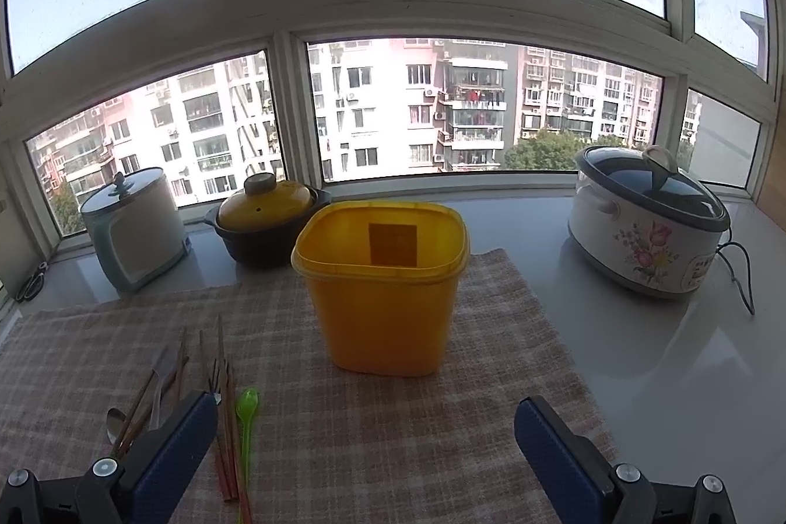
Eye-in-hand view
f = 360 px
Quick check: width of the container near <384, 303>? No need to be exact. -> 12 cm
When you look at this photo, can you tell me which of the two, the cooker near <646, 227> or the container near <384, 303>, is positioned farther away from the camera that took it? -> The cooker
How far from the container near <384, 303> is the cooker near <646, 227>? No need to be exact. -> 35 cm
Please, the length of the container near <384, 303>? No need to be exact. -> 17 cm
